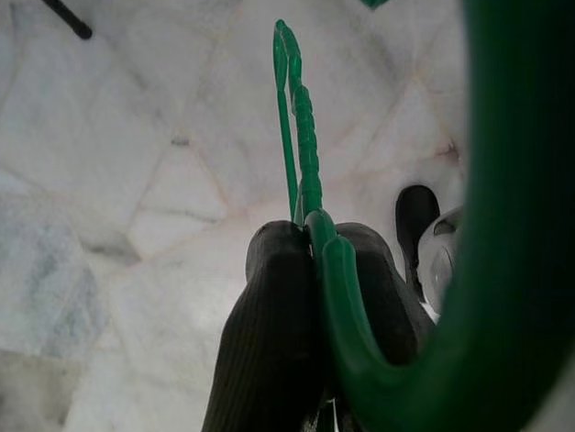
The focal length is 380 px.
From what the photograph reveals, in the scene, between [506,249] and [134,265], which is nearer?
[506,249]

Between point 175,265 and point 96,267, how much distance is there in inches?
6.24

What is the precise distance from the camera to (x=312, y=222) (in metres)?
0.09

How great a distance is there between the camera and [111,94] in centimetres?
66.0

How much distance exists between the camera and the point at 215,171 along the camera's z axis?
2.138ft

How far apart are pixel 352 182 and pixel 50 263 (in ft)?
1.94

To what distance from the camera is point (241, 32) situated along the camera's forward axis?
613mm

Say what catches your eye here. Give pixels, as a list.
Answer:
- green plastic hanger (301,133)

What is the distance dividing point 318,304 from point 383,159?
1.871 ft

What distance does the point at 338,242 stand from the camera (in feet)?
0.24

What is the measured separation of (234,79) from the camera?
2.052ft

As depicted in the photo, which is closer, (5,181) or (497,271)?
(497,271)

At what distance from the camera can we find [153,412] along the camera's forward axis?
72.6cm

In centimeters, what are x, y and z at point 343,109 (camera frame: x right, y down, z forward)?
(9.1, -17.3, 60.5)

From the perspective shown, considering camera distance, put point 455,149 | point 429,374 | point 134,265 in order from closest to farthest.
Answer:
point 429,374, point 455,149, point 134,265

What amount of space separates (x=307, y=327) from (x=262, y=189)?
58.2cm

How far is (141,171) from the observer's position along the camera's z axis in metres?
0.67

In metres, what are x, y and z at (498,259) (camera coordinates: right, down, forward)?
(0.042, 0.009, 0.074)
